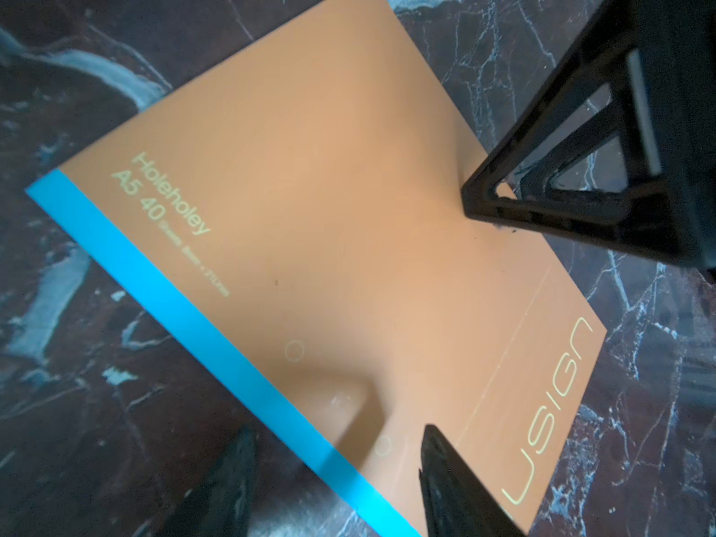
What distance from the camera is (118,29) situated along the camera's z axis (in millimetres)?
91

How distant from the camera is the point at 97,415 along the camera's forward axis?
0.260 feet

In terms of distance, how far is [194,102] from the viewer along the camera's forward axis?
97 mm

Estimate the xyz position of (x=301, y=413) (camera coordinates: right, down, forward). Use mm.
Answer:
(-20, 47, 102)

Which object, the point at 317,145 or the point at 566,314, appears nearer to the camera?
the point at 317,145

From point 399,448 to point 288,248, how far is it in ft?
0.27

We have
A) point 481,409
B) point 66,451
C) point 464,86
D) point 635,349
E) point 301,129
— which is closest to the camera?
point 66,451

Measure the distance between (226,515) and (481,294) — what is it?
124 millimetres

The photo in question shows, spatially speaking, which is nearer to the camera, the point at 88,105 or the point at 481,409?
the point at 88,105

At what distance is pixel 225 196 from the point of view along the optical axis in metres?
0.10

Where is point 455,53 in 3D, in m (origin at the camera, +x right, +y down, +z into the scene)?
(0.049, -0.104, 0.159)

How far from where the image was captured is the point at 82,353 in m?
0.08

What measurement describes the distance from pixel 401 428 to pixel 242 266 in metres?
0.08

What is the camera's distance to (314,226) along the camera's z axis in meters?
0.11

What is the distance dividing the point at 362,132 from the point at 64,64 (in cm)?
9.9

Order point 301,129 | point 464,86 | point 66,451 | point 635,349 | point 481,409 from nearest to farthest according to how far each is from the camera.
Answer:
point 66,451 < point 301,129 < point 481,409 < point 464,86 < point 635,349

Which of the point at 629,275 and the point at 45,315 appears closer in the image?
the point at 45,315

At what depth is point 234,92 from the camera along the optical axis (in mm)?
103

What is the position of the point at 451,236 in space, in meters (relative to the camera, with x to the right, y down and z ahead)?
(0.042, -0.014, 0.140)

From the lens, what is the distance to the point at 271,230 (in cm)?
10.3

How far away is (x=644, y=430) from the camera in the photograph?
0.20m

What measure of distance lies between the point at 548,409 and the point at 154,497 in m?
0.17
